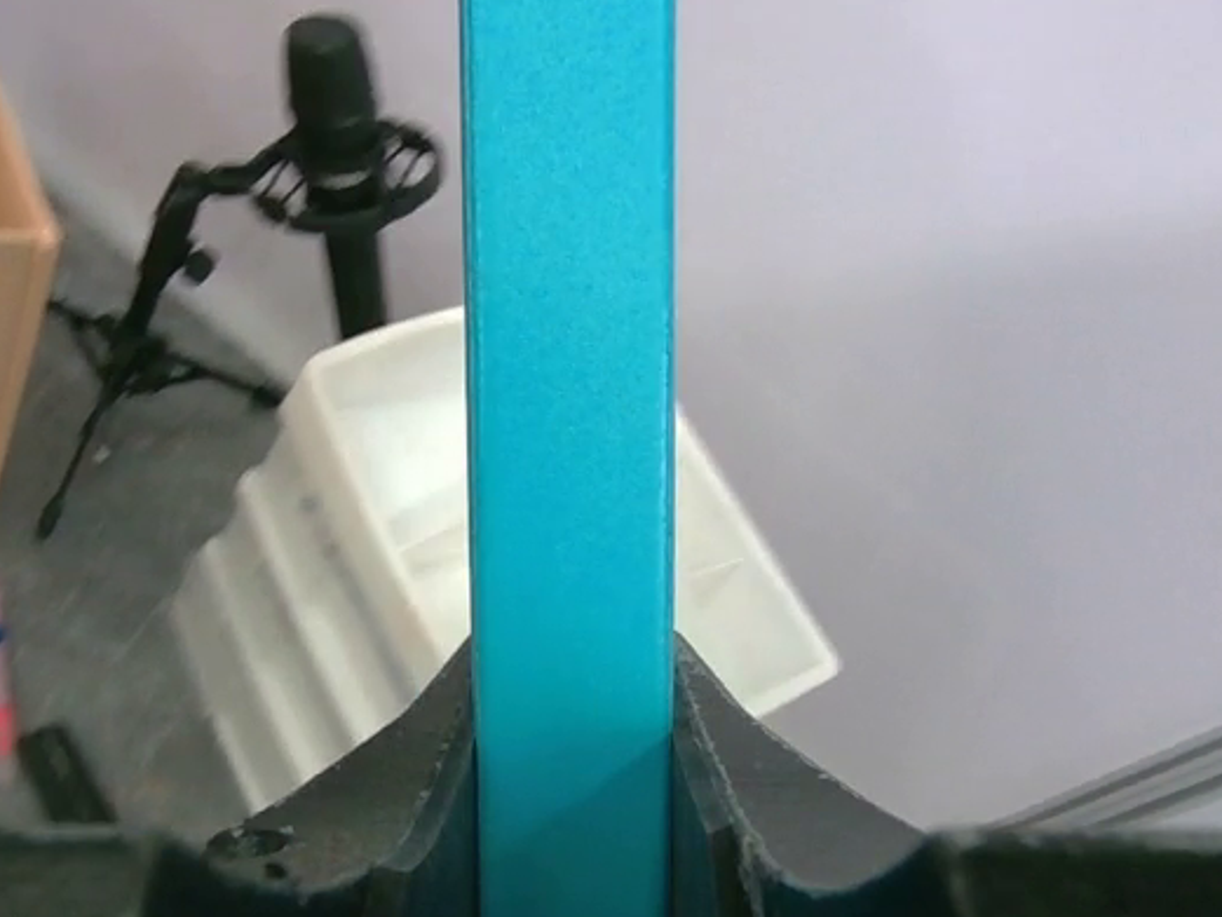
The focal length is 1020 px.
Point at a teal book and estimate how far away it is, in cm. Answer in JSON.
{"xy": [568, 413], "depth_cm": 9.9}
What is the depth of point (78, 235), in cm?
70.8
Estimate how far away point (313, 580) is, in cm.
48.8
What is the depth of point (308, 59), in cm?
46.3
